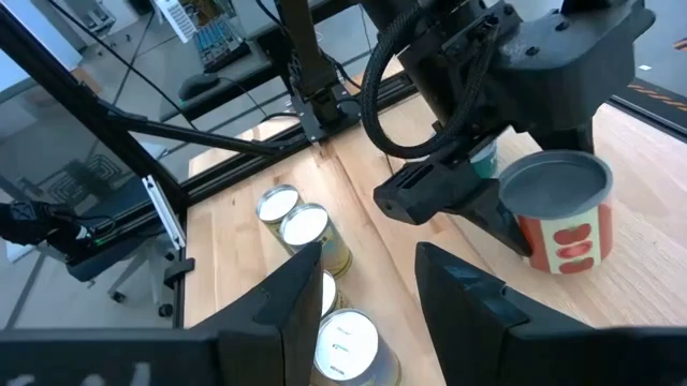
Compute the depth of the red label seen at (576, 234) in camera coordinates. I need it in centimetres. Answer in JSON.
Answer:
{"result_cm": 21.5}
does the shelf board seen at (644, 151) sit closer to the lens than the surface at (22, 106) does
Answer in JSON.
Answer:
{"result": true}
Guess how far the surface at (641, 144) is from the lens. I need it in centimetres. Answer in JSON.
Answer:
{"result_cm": 30.8}
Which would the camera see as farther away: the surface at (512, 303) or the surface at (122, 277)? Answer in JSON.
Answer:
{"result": "surface at (122, 277)"}
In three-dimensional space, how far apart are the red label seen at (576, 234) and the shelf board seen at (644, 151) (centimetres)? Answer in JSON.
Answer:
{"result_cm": 16.1}
